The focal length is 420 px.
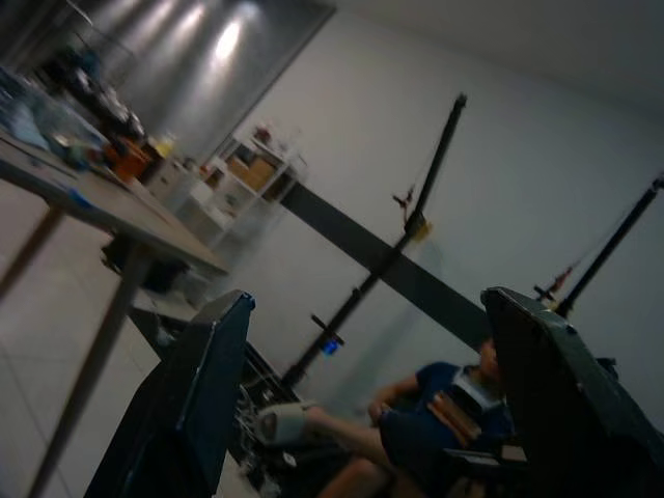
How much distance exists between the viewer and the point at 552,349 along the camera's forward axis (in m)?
0.08

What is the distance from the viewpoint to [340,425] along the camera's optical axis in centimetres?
123.0

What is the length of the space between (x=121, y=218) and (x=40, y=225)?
27.29 inches

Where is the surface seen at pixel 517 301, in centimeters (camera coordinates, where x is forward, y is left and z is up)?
(9.7, -4.2, -1.3)

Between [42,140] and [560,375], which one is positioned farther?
[42,140]

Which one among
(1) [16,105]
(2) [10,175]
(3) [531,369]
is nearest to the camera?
(3) [531,369]

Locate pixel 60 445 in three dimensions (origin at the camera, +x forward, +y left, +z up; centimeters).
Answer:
(88.4, 58.2, -42.4)

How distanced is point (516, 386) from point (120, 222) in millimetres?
826

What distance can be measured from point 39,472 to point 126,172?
70.2 cm

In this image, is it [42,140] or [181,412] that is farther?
[42,140]

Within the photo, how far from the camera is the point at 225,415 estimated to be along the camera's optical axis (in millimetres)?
85

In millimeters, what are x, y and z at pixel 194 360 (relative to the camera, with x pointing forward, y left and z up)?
(76, 25, -21)

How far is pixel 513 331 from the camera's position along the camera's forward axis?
95 mm

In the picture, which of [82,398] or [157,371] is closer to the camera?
[157,371]

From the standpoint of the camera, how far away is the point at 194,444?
6.8 centimetres

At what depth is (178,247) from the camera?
91.7 cm

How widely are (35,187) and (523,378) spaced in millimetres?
788

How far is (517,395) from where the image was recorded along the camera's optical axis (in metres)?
0.09

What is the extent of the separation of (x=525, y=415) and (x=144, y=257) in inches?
38.88

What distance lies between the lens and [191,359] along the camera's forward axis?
0.08 m

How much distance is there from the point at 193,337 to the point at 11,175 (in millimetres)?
738

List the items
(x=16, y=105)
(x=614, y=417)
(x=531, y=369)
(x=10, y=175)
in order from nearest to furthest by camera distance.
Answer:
(x=614, y=417) → (x=531, y=369) → (x=10, y=175) → (x=16, y=105)

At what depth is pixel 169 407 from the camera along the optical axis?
67 millimetres
